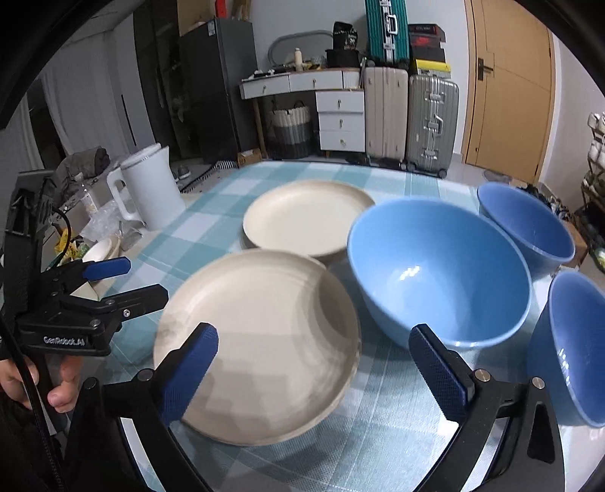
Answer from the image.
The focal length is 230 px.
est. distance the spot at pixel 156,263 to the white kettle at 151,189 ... 35.3 centimetres
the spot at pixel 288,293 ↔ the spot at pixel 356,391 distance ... 13.5 centimetres
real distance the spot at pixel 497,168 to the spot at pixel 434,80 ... 135.7 centimetres
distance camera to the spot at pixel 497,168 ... 179.2 centimetres
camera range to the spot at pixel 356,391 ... 19.1 centimetres
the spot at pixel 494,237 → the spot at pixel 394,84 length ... 171.1 centimetres
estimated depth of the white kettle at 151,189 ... 54.7 centimetres
